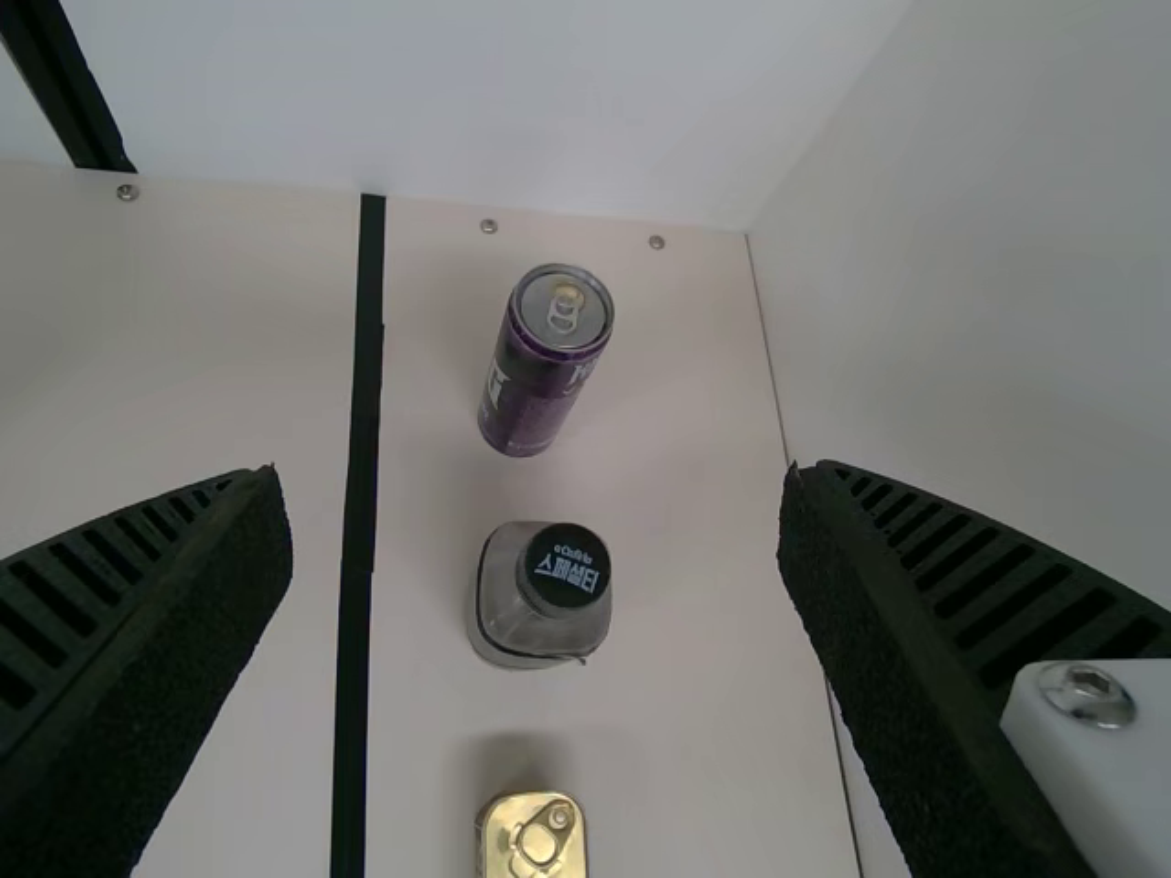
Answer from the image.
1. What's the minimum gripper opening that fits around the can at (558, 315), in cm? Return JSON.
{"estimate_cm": 5.3}
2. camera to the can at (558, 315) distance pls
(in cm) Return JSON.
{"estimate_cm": 37.4}
